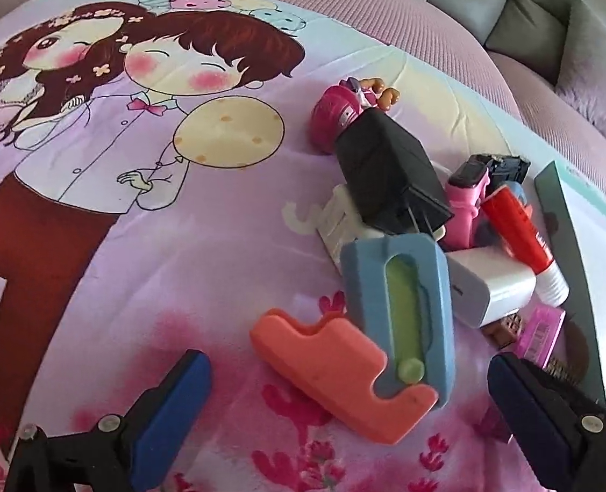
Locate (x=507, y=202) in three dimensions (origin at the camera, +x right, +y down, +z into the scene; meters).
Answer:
(0.108, -0.025, 0.152)

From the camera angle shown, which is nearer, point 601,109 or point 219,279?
point 219,279

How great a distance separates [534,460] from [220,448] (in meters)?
0.101

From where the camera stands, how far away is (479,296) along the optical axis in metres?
0.136

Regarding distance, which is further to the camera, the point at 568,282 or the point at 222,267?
the point at 568,282

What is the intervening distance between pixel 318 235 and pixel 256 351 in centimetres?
6.8

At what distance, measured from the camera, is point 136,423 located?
6.9 cm

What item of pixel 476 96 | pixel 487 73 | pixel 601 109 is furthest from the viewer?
pixel 601 109

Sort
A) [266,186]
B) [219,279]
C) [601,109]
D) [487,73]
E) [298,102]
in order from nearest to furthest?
1. [219,279]
2. [266,186]
3. [298,102]
4. [487,73]
5. [601,109]

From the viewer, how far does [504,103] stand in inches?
16.22

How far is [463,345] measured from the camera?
0.151 metres

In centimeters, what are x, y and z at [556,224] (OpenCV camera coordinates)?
(20.6, -2.0, 21.3)

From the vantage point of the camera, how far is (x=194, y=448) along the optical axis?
97 mm

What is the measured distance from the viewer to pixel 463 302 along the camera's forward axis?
145mm

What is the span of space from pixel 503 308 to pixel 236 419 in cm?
13.0

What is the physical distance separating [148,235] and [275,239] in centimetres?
5.8

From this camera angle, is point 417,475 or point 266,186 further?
point 266,186

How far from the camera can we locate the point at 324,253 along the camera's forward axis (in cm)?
15.4

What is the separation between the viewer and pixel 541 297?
0.491 feet

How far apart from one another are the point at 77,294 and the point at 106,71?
0.522 ft

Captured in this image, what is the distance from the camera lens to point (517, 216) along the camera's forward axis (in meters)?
0.149

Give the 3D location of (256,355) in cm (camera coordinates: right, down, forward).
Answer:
(-1.8, 4.2, 12.1)

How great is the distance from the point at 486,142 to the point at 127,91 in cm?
29.8
